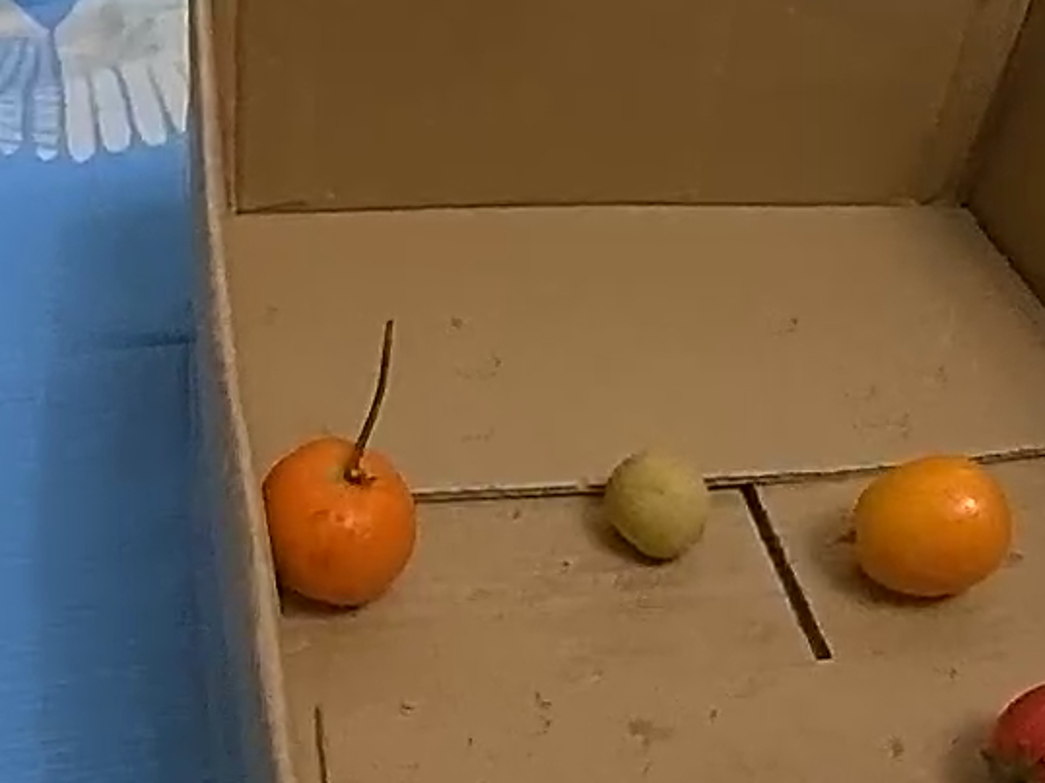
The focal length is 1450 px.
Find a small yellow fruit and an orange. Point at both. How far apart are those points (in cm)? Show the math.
Small yellow fruit: pixel (653, 492), depth ≈ 36.5 cm
Orange: pixel (935, 527), depth ≈ 35.5 cm
Gap across the image ≈ 7.1 cm
Depth gap = 36.5 - 35.5 = 1.0 cm
Distance = sqrt(gap across the image^2 + depth gap^2) = sqrt(7.1^2 + 1.0^2) = 7.2 cm
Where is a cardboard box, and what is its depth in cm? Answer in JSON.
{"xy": [793, 210], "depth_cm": 49.2}
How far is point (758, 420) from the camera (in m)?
0.412
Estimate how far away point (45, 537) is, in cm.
39.3
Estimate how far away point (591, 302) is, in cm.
44.1
